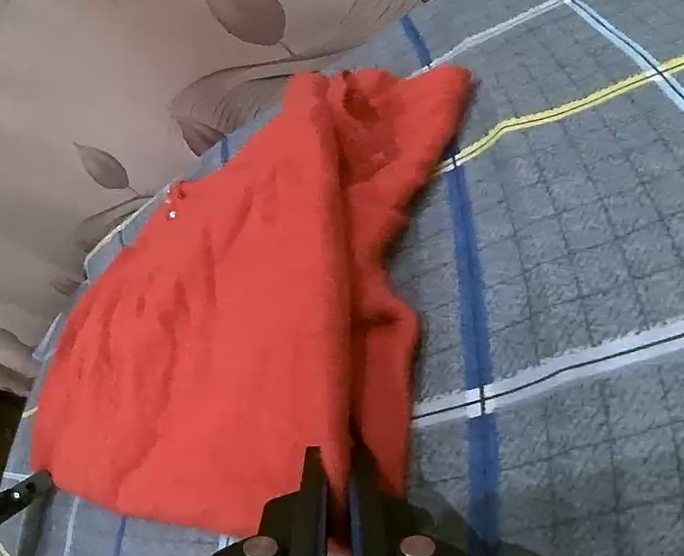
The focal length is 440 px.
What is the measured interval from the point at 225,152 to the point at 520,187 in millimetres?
324

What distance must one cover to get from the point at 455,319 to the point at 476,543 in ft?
0.237

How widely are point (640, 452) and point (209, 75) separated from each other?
1.384 feet

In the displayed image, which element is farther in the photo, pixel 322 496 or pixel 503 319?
pixel 503 319

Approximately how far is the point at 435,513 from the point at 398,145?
155 mm

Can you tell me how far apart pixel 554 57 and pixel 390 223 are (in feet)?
0.420

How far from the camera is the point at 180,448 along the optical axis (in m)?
0.179

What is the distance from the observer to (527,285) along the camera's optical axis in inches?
5.15

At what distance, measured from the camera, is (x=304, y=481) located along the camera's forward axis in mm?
96

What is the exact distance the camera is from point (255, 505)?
133 millimetres

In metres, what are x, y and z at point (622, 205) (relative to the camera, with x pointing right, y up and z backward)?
(0.091, 0.027, -0.122)

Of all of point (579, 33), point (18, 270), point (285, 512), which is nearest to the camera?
point (285, 512)

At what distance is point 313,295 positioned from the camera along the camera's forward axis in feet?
0.493

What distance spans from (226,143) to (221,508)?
0.356 m

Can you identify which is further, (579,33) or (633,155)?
(579,33)

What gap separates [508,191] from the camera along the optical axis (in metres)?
0.158

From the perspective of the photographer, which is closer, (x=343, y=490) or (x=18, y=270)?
(x=343, y=490)

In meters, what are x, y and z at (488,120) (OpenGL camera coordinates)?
(0.067, 0.075, -0.189)

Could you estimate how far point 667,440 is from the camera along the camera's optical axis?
7.9 centimetres

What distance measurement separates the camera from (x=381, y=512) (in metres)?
0.082

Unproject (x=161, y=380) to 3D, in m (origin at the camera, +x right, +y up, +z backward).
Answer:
(-0.097, -0.053, -0.218)

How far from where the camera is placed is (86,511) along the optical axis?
0.244 metres

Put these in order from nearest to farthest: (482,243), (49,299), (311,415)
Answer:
1. (311,415)
2. (482,243)
3. (49,299)
